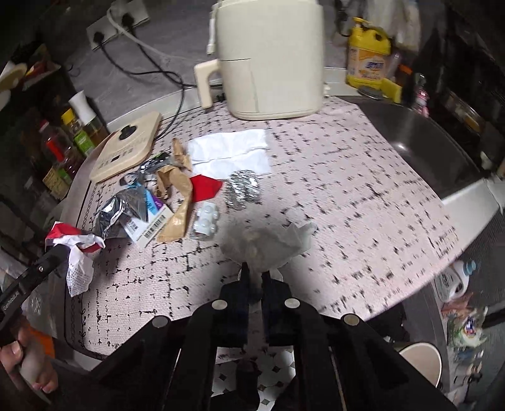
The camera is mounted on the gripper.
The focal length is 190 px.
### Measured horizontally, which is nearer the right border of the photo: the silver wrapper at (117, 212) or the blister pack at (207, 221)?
the blister pack

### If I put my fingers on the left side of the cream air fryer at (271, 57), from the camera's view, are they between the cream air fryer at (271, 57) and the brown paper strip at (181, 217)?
yes

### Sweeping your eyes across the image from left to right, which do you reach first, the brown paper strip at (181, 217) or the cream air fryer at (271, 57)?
the brown paper strip

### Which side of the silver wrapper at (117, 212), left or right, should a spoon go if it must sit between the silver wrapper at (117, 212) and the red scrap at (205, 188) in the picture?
right

